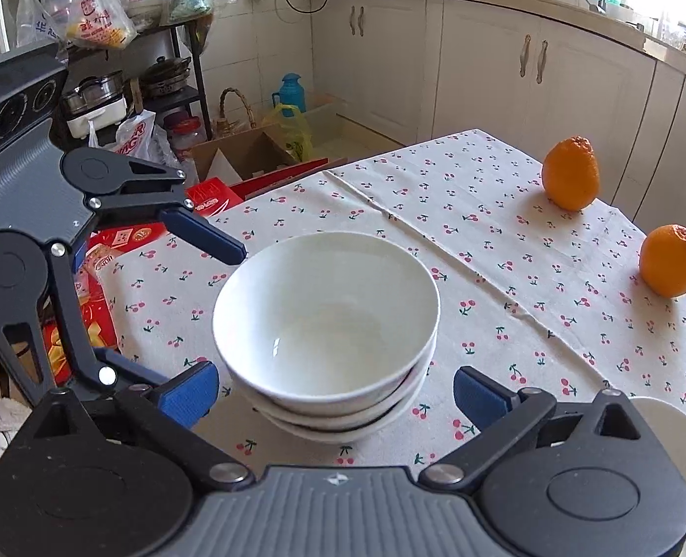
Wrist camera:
- Find the depth of the spot at pixel 312,190. Report lengths in cm. Roughly is fine. Write numbers in words.
- forty-one centimetres
- For this photo, is the spot at pixel 139,288 or the spot at pixel 342,104 closer to the camera?
- the spot at pixel 139,288
- What's the camera's distance to the spot at pixel 168,430 (cm)? Roughly is fine. Write numbers in words.
- seven centimetres
- Distance from the spot at pixel 168,430 to the spot at pixel 312,190 (cm)? Roughly is fine. Write numbers in words.
- thirty-six centimetres
- What's the z-distance of the spot at pixel 641,316 from the camera (cm)? Roughly is fine. Write numbers in words.
- twenty-eight centimetres
- Is the spot at pixel 494,179 in excess of 30 centimetres from the lens? True or false?
- true
- Tell me if the spot at pixel 322,139 is nearer to the camera than 260 centimetres. True or false?
- true
